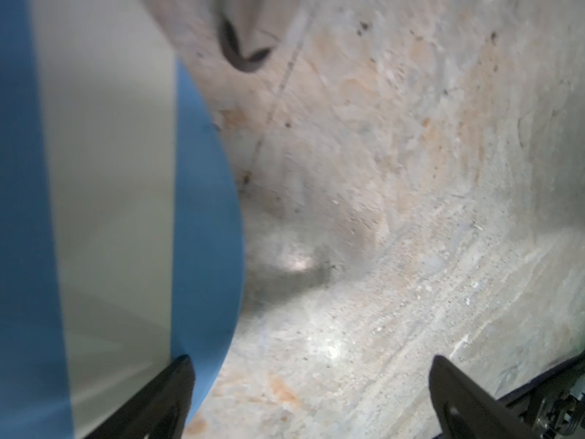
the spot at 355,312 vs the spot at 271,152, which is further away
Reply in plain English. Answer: Looking at the spot at 355,312 and the spot at 271,152, the one further back is the spot at 355,312.
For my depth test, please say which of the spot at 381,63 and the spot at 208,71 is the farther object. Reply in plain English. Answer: Given the spot at 381,63 and the spot at 208,71, the farther one from the lens is the spot at 381,63.
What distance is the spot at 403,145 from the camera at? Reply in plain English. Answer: Along the camera's viewing axis, the spot at 403,145 is 0.117 metres out.
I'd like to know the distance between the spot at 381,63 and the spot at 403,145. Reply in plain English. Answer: Between the spot at 381,63 and the spot at 403,145, the distance is 0.035 metres.
